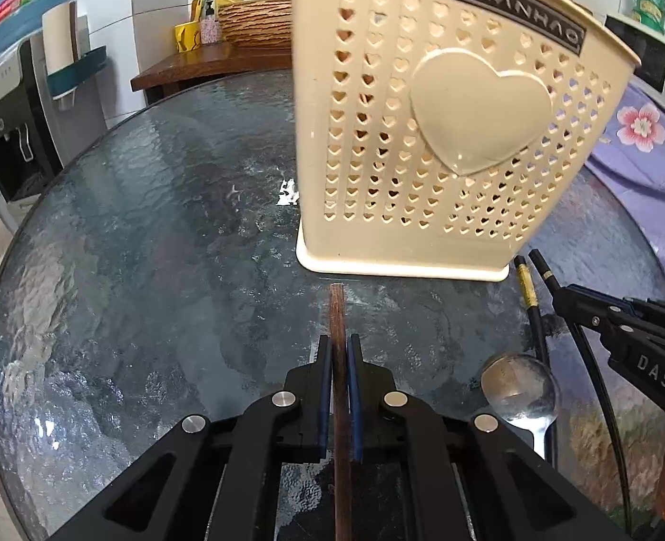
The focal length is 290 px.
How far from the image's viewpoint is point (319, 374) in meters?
0.093

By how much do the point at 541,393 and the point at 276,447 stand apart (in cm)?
12.6

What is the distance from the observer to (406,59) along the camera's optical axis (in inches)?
2.74

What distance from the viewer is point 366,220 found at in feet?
0.427

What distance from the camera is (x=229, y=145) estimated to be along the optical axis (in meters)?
0.242

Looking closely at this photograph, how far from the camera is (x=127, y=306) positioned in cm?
13.7

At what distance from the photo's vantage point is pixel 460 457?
6.1 cm

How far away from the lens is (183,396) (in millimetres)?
112

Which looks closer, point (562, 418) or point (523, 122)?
point (523, 122)

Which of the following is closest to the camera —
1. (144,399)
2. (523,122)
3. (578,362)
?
(523,122)

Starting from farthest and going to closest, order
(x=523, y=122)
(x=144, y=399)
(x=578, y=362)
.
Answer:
1. (x=578, y=362)
2. (x=144, y=399)
3. (x=523, y=122)

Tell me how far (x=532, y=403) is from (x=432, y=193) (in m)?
0.109

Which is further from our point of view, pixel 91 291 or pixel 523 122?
pixel 91 291

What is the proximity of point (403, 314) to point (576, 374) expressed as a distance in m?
0.123

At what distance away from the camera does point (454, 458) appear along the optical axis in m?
0.062

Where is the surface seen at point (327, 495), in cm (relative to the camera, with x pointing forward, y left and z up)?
(9.2, 0.3, -9.1)

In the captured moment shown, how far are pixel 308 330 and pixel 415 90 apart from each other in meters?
0.112

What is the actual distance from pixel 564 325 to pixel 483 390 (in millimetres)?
85

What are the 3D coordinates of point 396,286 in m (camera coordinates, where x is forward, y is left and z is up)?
(0.157, -0.035, -0.009)

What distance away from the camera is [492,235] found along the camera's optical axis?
13.4 centimetres

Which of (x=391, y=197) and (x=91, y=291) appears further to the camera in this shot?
(x=91, y=291)

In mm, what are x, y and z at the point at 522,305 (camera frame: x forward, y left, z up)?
(154, -118, -22)

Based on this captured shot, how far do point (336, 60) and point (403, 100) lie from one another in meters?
0.025
